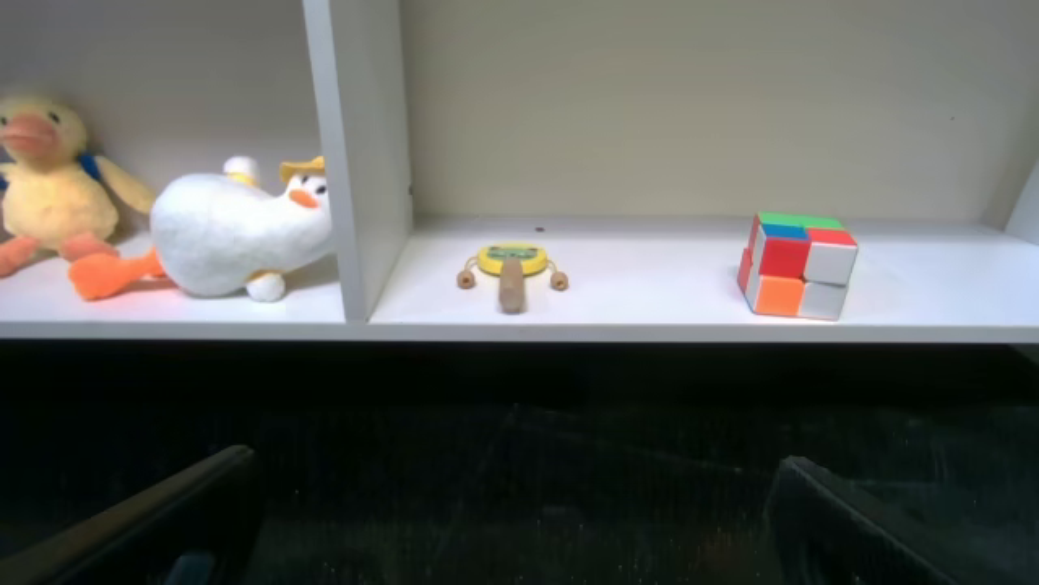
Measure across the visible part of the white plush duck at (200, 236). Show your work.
Real size: about 7.3 cm
Opposite edges: (199, 175), (201, 295)
Size in pixels = sqrt((201 - 199)^2 + (295 - 175)^2) = 120 px
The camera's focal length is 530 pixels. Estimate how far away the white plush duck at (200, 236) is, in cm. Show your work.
Depth = focal length * real size / size in pixels = 530 * 7.3 / 120 = 32.2 cm
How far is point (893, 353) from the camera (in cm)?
45.3
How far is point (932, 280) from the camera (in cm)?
36.8
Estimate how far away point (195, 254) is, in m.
0.31
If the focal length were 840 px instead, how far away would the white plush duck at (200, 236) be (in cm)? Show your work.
Depth = focal length * real size / size in pixels = 840 * 7.3 / 120 = 51.1 cm
